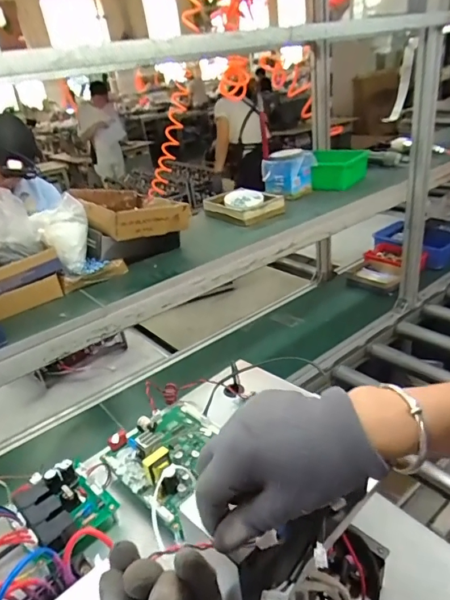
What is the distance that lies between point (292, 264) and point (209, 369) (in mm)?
693

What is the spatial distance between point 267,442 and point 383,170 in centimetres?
133.0

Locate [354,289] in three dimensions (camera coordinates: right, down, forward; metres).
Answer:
(0.468, -0.035, 1.582)

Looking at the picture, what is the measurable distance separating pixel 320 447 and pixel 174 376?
40.72 inches

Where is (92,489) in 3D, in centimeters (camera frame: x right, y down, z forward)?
(-14.5, 20.8, 47.1)

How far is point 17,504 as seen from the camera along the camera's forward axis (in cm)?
44.7

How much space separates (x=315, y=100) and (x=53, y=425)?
1.167 meters

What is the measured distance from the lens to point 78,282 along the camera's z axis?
0.824m

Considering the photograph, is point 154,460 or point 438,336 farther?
point 438,336

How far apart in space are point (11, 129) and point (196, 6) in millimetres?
710

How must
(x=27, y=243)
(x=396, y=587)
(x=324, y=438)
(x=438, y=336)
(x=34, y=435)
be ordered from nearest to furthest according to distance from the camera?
(x=324, y=438) → (x=396, y=587) → (x=27, y=243) → (x=34, y=435) → (x=438, y=336)

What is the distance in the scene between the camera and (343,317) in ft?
4.710

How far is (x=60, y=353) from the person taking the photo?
731mm

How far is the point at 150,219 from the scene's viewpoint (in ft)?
2.789

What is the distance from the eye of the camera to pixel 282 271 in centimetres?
171.8

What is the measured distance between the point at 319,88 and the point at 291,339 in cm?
74.1

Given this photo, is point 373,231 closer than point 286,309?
No

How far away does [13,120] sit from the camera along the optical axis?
137.3 cm

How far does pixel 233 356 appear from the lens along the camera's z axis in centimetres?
139.0

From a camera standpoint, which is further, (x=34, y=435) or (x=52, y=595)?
(x=34, y=435)

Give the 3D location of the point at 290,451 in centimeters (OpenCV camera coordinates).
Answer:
(4.1, 9.4, 26.7)

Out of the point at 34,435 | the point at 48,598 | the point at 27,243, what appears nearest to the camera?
the point at 48,598

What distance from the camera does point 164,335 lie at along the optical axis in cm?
142.3
